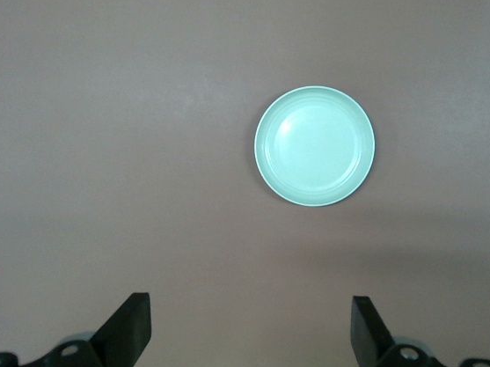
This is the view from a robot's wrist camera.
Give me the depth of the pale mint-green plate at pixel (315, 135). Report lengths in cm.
Somewhere near 58.5 centimeters.
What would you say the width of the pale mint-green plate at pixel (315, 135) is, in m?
I'd put it at 0.199 meters.
